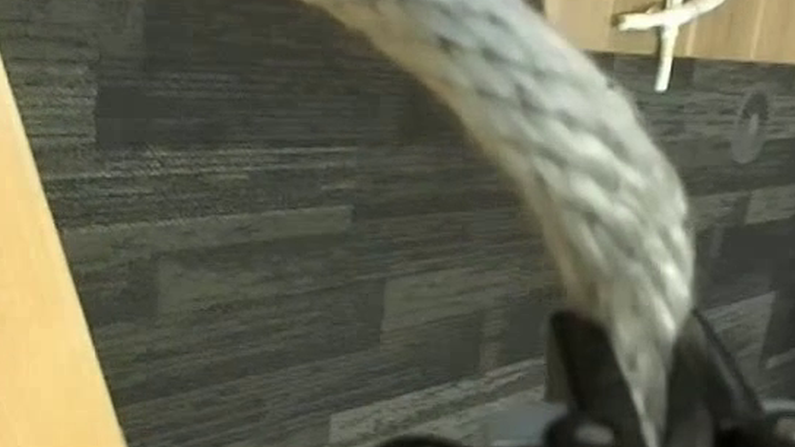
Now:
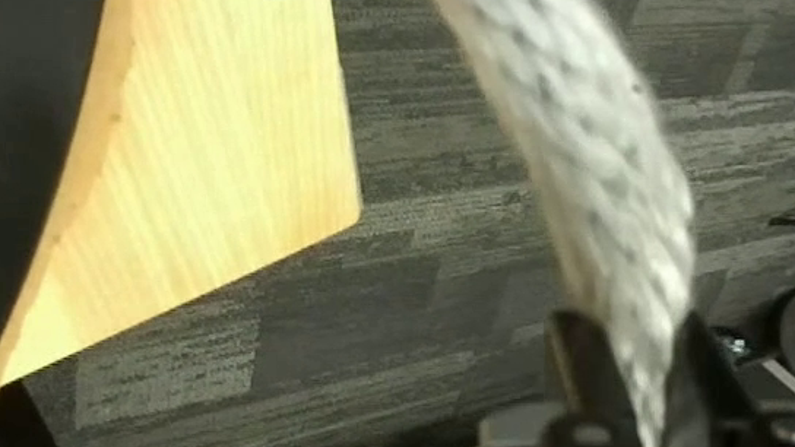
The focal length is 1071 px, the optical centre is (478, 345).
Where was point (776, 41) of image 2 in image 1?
[513, 320]
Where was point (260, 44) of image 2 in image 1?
[54, 424]
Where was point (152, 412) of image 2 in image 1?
out of view
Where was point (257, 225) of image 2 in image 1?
out of view
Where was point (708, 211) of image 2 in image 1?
out of view
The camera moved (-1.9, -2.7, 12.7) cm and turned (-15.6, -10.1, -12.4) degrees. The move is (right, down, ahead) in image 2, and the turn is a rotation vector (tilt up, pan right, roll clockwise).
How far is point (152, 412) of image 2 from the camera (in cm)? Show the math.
Match in image 1: out of view, so can't triangulate
Depth by eye ≈ 168.1 cm
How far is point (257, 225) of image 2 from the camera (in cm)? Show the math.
Match in image 1: out of view, so can't triangulate
Depth by eye ≈ 42.3 cm
